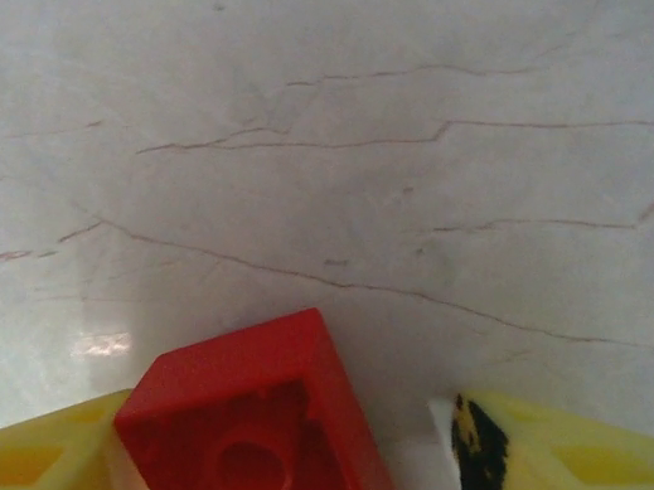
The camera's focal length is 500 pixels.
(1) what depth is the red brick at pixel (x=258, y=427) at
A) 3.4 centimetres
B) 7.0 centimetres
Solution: B) 7.0 centimetres
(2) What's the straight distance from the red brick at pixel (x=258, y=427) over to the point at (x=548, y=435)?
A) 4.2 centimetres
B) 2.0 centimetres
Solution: A) 4.2 centimetres
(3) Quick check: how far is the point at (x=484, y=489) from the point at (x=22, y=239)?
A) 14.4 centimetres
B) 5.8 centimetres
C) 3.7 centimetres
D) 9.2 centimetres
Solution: D) 9.2 centimetres
